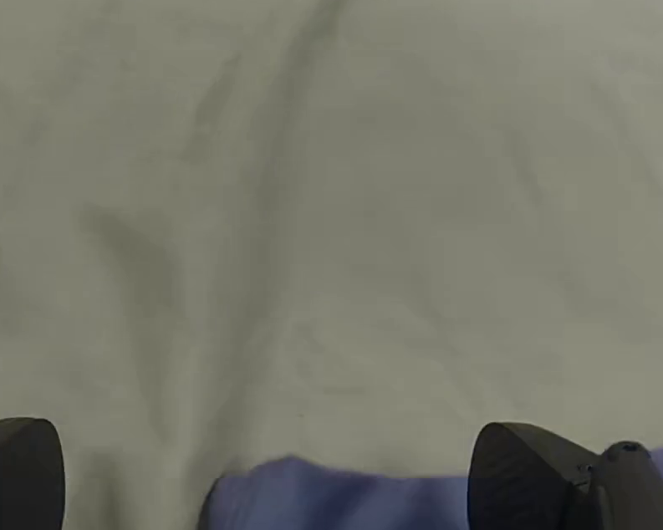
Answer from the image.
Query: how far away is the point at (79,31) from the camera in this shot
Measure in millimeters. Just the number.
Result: 195
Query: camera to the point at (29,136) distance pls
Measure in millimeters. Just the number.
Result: 154
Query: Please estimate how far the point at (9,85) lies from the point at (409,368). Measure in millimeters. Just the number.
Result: 200
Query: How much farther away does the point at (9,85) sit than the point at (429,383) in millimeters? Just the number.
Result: 30
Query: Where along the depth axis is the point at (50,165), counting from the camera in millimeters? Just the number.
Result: 149
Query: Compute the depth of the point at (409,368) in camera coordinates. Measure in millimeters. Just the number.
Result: 138
